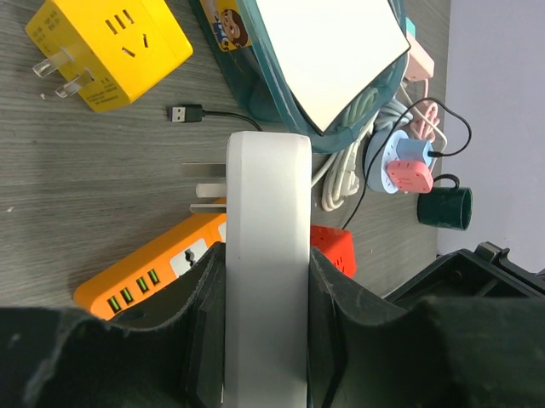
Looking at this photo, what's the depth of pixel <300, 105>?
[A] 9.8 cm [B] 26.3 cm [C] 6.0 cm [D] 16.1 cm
[B]
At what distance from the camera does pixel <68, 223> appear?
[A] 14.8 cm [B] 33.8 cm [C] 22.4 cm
[C]
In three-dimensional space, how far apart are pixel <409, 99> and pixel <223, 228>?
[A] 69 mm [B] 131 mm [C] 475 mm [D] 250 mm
[C]
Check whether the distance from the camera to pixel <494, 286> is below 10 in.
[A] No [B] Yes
[B]
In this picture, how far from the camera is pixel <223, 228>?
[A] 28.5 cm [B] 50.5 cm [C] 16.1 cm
[A]
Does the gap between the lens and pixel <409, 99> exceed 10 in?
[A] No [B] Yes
[B]
